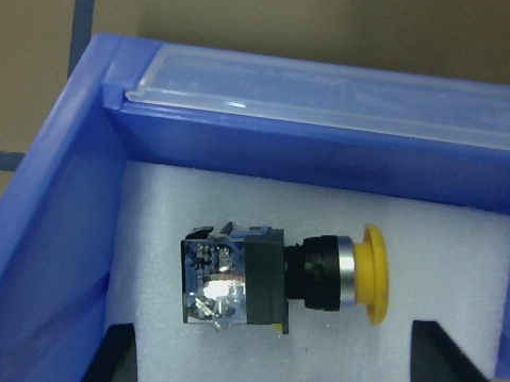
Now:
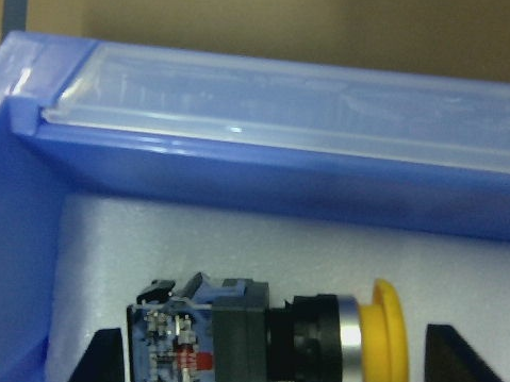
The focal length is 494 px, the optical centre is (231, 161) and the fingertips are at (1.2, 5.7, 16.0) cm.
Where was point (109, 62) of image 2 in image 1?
[170, 58]
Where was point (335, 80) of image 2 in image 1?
[340, 75]
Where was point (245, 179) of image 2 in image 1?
[271, 148]
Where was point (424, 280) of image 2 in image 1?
[403, 231]
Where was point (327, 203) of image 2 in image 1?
[331, 169]
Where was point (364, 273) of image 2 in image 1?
[358, 224]
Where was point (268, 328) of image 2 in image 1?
[286, 258]
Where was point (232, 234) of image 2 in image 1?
[257, 193]
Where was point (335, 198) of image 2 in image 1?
[338, 164]
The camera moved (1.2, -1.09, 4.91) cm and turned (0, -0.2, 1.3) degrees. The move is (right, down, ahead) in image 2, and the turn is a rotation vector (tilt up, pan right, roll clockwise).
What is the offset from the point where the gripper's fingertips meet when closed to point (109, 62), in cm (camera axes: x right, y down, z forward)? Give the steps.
Same point in image 1: (170, 58)
Lens distortion: small
Corrected for the turn = (170, 58) rotated by (0, 0.2, -1.3) degrees = (169, 59)
Parallax in x = 169 - 109 = 60 px
Pixels from centre = 169 - 231 = -62 px
Depth = (focal length × move right - pixels from centre × move ahead) / parallax = (494 × 1.2 - (-62) × 4.91) / 60 = (592.8 - (-304.42)) / 60 = 897.22 / 60 = 15.0 cm
Right of the camera = (x - centre x) × depth / focal length = (109 - 231) × 15.0 / 494 = -3.7 cm
Down from the camera = (y - centre y) × depth / focal length = (62 - 161) × 15.0 / 494 = -3.0 cm
From the fingertips = (right, down, depth) - fingertips = (-3.7, -3.0, 15.0) - (1.2, 5.7, 16.0) = (-4.9, -8.7, -1.0) cm
Between the fingers? no
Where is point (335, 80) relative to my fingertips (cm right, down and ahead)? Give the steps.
Same point in image 1: (340, 75)
Lens distortion: small
Corrected for the turn = (340, 75) rotated by (0, 0.2, -1.3) degrees = (340, 72)
Parallax in y = 72 - 80 = -8 px, too small to triangulate
Depth ≈ 14.8 cm
Right of the camera = (x - centre x) × depth / focal length = (335 - 231) × 14.8 / 494 = 3.1 cm
Down from the camera = (y - centre y) × depth / focal length = (80 - 161) × 14.8 / 494 = -2.4 cm
From the fingertips = (right, down, depth) - fingertips = (3.1, -2.4, 14.8) - (1.2, 5.7, 16.0) = (1.9, -8.1, -1.2) cm
Between the fingers? no
